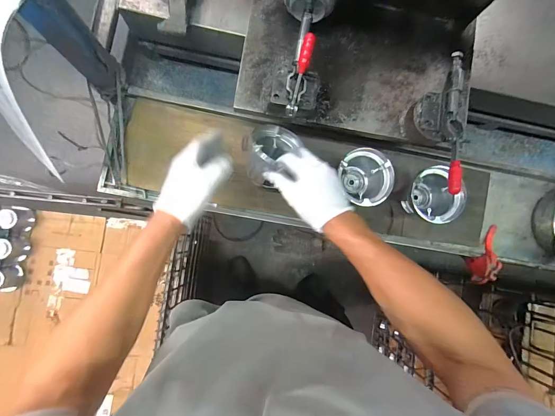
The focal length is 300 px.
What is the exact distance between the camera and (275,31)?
1.442 ft

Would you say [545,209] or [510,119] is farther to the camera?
[510,119]

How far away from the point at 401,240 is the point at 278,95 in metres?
0.364

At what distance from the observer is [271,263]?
1327 millimetres

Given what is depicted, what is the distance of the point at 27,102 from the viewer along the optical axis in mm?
1213

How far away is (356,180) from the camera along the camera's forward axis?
21.85 inches

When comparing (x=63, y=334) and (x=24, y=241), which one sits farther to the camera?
(x=24, y=241)

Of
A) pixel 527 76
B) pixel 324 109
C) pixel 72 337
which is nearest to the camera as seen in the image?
pixel 72 337

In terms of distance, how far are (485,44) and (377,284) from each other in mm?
476

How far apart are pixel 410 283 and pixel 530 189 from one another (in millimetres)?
447

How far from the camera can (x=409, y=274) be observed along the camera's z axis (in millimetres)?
358

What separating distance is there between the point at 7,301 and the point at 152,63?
0.977m

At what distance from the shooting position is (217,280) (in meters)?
1.284

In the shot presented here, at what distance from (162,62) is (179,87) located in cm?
5.8

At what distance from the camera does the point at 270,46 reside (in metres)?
0.434

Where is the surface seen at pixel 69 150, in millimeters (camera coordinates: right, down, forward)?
(-870, -240, 1251)

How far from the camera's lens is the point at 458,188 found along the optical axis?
0.349 m

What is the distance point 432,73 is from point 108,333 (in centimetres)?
55.8

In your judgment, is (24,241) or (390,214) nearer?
(390,214)

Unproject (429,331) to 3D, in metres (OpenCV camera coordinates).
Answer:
(0.174, 0.141, 0.344)

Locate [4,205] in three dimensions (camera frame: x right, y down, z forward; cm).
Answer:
(-90.9, -0.8, 99.8)

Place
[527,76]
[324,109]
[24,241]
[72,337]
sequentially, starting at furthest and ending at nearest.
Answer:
[24,241]
[527,76]
[324,109]
[72,337]

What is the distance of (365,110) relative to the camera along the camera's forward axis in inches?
17.49
